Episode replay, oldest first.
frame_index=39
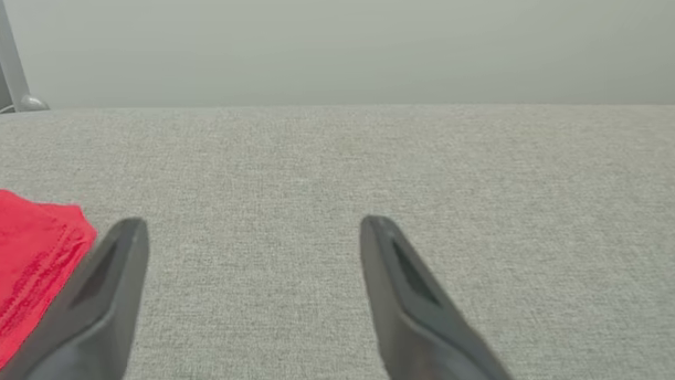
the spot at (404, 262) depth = 9.3 cm
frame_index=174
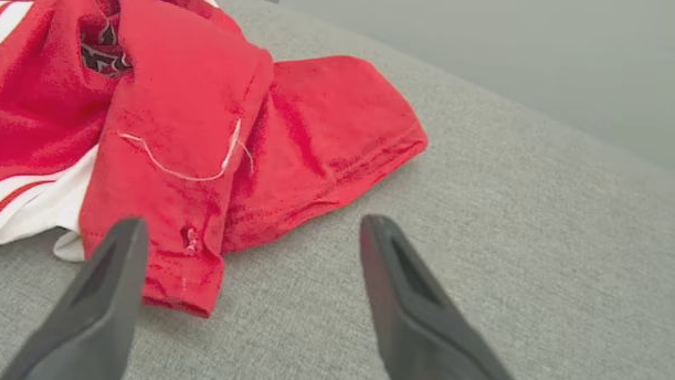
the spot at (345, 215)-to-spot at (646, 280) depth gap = 4.3 cm
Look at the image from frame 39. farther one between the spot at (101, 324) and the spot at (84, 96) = The spot at (84, 96)
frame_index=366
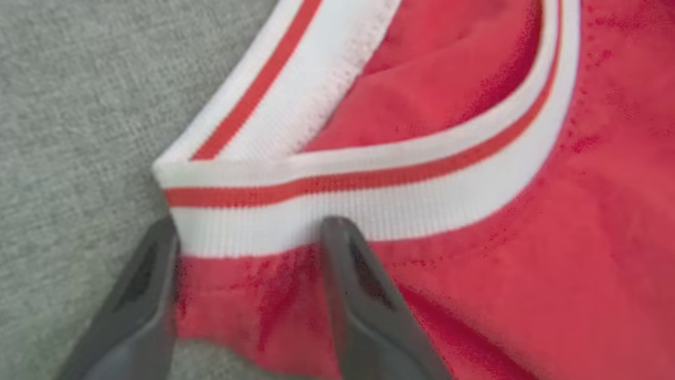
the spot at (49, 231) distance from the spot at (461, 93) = 8.5 cm
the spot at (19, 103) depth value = 8.5 cm
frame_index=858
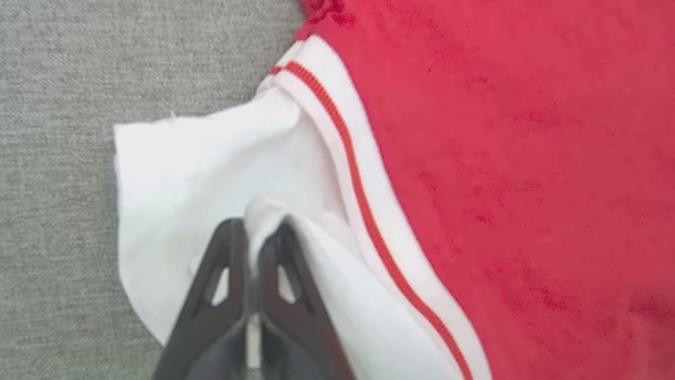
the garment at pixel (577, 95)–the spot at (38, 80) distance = 17.3 cm
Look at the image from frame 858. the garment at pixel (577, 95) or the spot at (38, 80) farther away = The garment at pixel (577, 95)
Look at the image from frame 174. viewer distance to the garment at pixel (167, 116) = 20.7 cm
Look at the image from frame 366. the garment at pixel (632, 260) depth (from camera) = 12.9 cm
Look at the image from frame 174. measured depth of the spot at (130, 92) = 20.5 cm
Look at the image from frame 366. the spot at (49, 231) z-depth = 8.3 cm
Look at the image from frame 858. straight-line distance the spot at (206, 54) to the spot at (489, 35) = 9.5 cm
